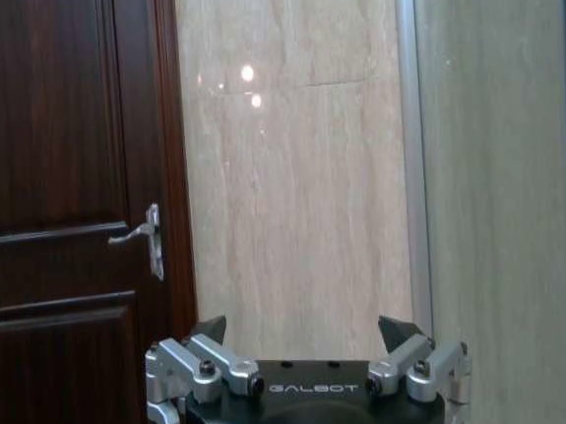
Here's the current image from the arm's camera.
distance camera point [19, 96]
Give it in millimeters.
838
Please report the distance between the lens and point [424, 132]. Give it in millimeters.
727
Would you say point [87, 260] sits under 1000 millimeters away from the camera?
Yes
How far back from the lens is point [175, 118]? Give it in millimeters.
728
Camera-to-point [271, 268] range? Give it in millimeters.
752
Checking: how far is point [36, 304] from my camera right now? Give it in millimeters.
840
